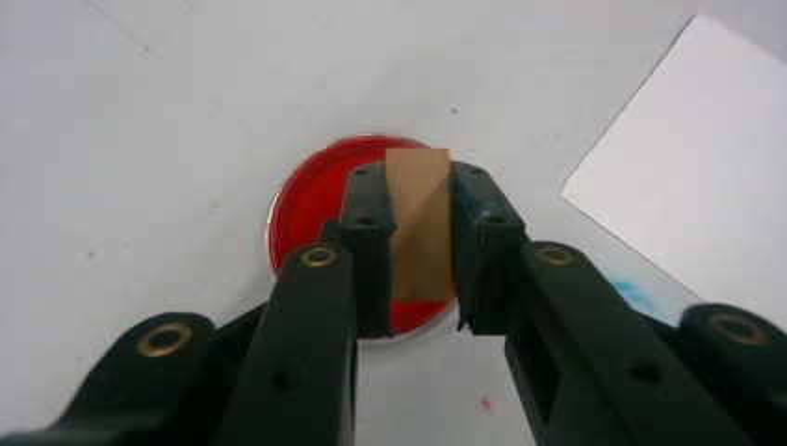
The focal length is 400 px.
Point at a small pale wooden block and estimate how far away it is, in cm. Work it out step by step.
Pixel: (416, 166)
Edge pixels: (417, 148), (420, 299)
Size in the image = √((420 - 417)² + (299 - 148)²) = 151 px
Real size ≈ 3.8 cm
Distance = focal length · real size / size in the image = 400 · 3.8 / 151 = 10.1 cm
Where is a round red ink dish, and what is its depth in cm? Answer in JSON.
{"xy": [307, 203], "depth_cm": 15.2}
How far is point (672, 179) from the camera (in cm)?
16.0
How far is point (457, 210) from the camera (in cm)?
9.4
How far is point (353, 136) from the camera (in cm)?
15.6
